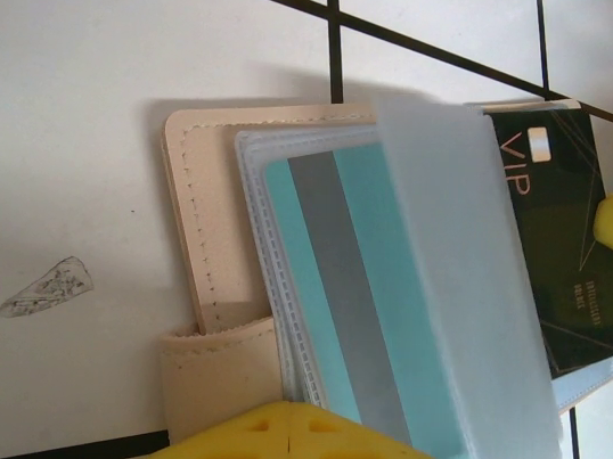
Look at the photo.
My fingers vs the teal card: how far apart, left to right in centimeters? Roughly is fine.

Right by 1 centimetre

Tell me how far into the scene the teal card sits, measured from the camera. Report lengths in centimeters. Roughly is fine.

Roughly 10 centimetres

What vertical correction in the tool frame aligns the tool tip with the teal card in centimeters? Roughly is fine.

Up by 2 centimetres

